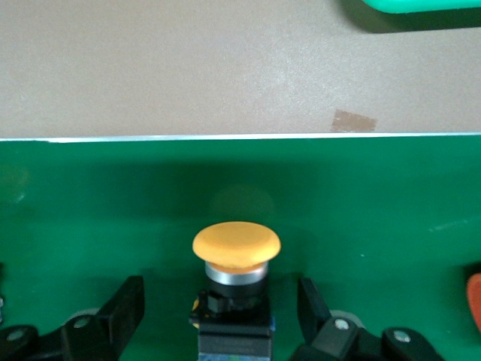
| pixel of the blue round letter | can't see any blue round letter |
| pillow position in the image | no pillow in view |
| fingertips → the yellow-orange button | 2.0 in |
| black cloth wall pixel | not in view |
